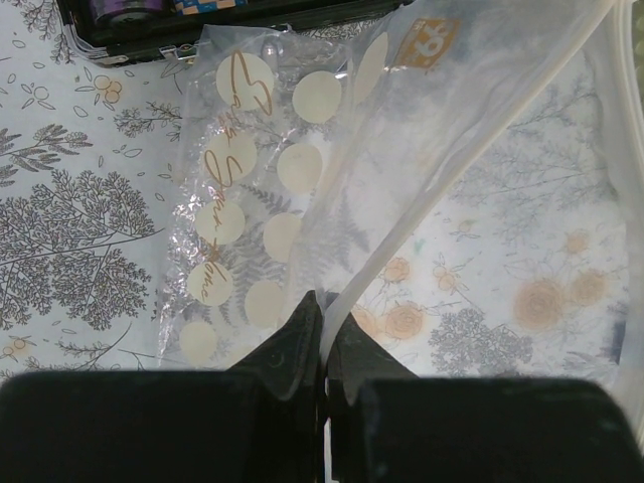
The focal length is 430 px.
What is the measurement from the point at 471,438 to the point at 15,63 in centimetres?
32.6

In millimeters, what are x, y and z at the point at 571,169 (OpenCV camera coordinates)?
(181, -52, 309)

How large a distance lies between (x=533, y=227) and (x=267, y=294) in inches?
7.87

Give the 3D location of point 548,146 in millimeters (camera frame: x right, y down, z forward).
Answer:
(162, -68, 305)

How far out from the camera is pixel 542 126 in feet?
0.989

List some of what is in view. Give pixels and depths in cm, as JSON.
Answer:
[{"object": "zip-top bag", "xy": [506, 200], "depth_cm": 30.8}]

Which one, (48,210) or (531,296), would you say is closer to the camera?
(48,210)

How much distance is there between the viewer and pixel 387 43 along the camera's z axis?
28.8cm

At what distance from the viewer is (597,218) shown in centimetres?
31.8

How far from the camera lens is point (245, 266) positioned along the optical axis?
29.8 cm

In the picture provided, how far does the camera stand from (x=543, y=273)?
1.054 feet

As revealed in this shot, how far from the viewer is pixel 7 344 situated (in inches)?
11.45

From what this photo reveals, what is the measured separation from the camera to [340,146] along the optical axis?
0.298 m

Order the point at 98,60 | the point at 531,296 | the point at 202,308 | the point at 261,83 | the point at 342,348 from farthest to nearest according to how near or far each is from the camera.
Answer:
the point at 531,296 > the point at 202,308 > the point at 261,83 > the point at 98,60 > the point at 342,348

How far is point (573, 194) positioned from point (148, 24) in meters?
0.300

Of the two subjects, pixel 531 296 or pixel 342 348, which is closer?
pixel 342 348

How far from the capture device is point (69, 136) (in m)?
0.272

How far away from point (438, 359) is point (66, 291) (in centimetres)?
26.6
